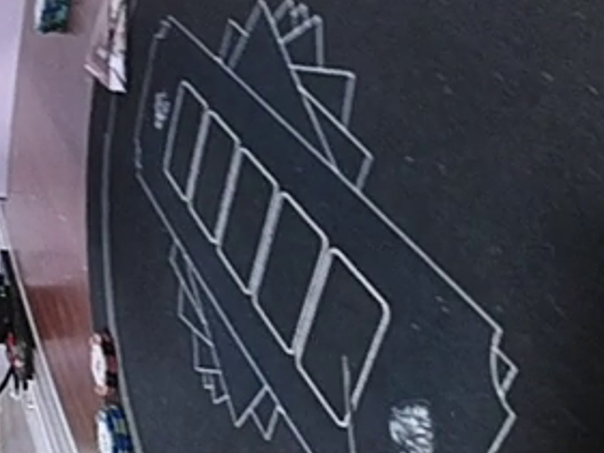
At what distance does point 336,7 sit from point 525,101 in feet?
0.28

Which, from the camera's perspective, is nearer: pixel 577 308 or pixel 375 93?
pixel 577 308

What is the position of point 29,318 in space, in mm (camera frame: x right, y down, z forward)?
(-290, 93, 734)

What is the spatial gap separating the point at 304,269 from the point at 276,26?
8.6cm

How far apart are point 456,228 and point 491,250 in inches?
0.51

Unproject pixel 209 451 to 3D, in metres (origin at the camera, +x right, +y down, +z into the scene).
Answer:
(-0.041, 0.097, 0.305)

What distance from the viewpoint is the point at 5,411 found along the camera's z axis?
3.115 feet

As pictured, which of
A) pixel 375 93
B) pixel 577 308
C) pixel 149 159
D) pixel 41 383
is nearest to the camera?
pixel 577 308

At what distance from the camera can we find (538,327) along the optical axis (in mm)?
149

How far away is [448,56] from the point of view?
0.17 metres

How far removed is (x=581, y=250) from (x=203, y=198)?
0.630ft

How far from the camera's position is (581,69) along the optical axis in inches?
5.47

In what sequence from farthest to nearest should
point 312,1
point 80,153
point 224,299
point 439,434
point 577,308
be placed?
1. point 80,153
2. point 224,299
3. point 312,1
4. point 439,434
5. point 577,308

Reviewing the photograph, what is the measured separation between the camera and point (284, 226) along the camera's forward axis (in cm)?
24.3

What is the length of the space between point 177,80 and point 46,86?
13.79 inches

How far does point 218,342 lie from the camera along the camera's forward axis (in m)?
0.29

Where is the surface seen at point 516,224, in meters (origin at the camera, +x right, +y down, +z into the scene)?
(0.047, -0.001, 0.155)

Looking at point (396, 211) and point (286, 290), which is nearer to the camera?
point (396, 211)

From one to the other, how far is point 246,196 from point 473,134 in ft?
0.39

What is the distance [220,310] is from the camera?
0.29 metres

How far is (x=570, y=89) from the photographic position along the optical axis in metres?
0.14

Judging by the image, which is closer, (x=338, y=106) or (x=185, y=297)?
(x=338, y=106)

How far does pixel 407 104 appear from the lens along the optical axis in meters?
0.19
